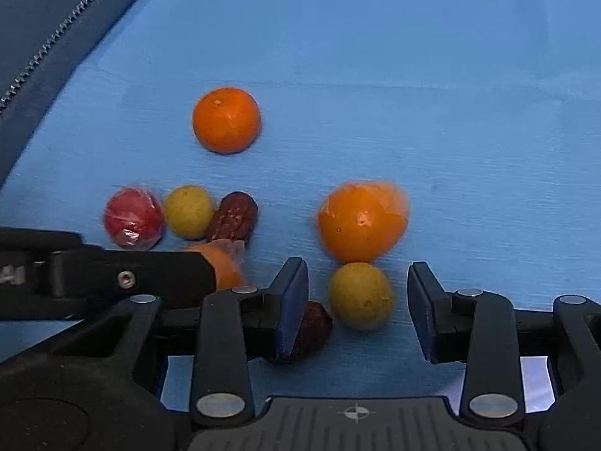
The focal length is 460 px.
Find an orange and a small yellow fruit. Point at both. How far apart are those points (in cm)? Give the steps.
Orange: at (226, 114), depth ≈ 23.2 cm
Small yellow fruit: at (360, 293), depth ≈ 17.4 cm
Gap across the image ≈ 10.3 cm
Depth gap = 23.2 - 17.4 = 5.8 cm
Distance = √(gap across the image² + depth gap²) = √(10.3² + 5.8²) = 11.8 cm
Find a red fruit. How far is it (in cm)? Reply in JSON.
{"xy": [133, 215], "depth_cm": 20.1}
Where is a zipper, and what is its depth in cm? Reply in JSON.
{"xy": [78, 11], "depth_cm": 31.4}
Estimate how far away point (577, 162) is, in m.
0.216
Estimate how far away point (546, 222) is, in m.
0.200
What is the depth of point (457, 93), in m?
0.252
